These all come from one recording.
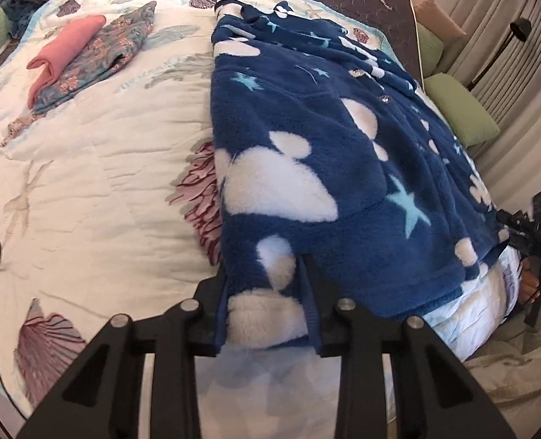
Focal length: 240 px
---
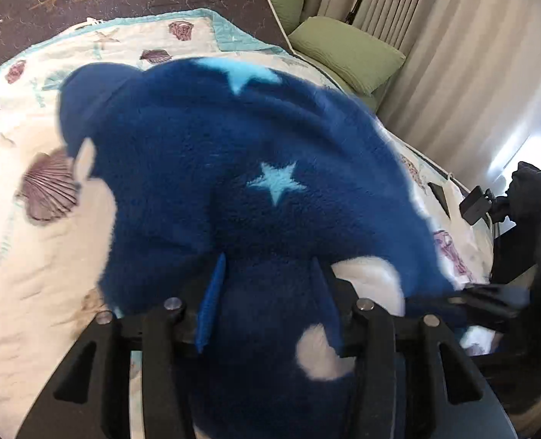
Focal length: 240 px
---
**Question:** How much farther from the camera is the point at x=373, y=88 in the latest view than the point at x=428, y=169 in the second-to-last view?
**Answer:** 61.1 centimeters

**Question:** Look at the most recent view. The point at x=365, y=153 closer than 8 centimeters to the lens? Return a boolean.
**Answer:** False

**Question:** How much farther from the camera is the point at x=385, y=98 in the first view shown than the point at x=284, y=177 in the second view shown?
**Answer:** 11.8 centimeters

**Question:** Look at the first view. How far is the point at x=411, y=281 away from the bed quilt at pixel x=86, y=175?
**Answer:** About 22.0 centimeters

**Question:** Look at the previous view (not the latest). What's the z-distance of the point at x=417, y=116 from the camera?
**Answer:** About 26.6 centimeters

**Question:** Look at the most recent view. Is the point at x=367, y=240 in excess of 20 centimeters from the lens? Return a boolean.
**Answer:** False

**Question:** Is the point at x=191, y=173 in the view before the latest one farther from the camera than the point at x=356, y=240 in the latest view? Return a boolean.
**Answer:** True

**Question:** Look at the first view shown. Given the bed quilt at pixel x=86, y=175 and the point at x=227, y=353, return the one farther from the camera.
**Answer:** The bed quilt at pixel x=86, y=175

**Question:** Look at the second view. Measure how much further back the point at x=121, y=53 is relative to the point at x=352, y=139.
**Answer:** About 27.6 centimeters

